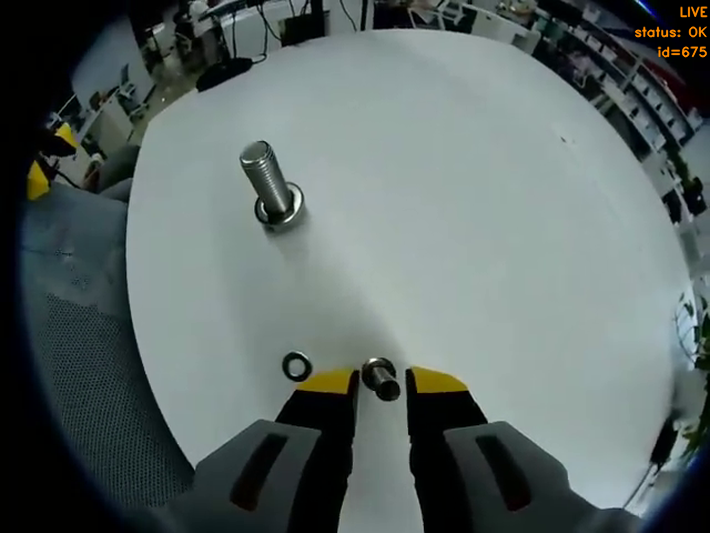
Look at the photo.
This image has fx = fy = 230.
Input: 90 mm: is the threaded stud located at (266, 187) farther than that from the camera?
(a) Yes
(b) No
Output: (a)
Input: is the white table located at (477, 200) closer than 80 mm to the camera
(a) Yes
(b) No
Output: (b)
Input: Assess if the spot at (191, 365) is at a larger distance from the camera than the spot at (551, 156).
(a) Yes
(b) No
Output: (b)
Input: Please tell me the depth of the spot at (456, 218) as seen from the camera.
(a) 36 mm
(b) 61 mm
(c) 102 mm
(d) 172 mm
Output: (d)
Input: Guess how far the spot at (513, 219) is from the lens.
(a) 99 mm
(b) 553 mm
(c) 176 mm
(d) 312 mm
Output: (c)
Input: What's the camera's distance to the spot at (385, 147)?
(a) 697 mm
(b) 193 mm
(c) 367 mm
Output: (b)
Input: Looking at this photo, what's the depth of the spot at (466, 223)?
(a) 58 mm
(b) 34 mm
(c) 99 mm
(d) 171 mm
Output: (d)
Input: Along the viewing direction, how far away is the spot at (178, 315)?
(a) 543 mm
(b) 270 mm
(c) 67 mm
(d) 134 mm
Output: (d)
